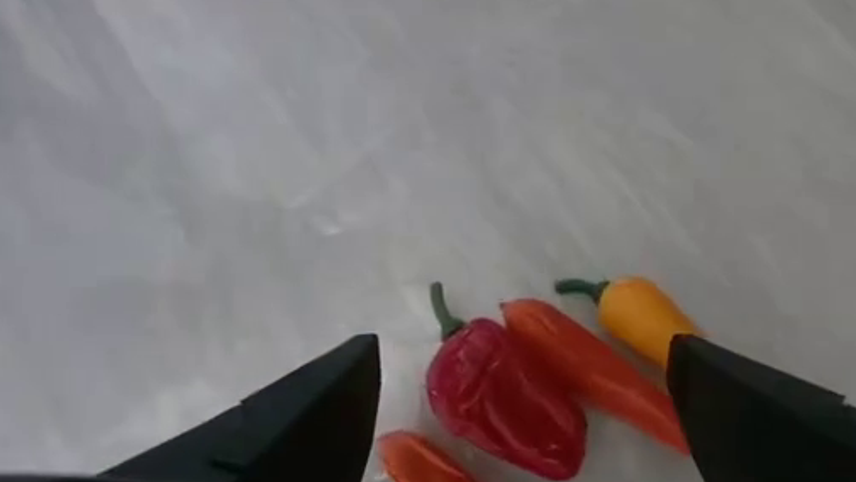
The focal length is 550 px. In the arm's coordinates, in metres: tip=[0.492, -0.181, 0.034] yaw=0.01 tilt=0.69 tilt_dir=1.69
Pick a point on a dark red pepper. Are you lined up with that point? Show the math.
Dark red pepper: pixel (502, 401)
Spot straight below the gripper: (531, 373)
Error right in the image: about -0.006 m
Error up in the image: about -0.006 m
Image right, in the arm's axes = (cos(yaw), sin(yaw)) = (cos(0.01), sin(0.01)) = (1.000, 0.010)
Image up, in the arm's axes = (-sin(yaw), cos(yaw)) = (-0.010, 1.000)
Move = error right * image right + error up * image up = -0.006 * (1.000, 0.010) + (-0.006) * (-0.010, 1.000) = (-0.006, -0.006) m
New position = tip + move = (0.492, -0.181) + (-0.006, -0.006) = (0.486, -0.187) m
Distance to move = sqrt((-0.006)^2 + (-0.006)^2) = 0.008 m
Lined up (within 0.02 m)? 0.008 < 0.02, so yes
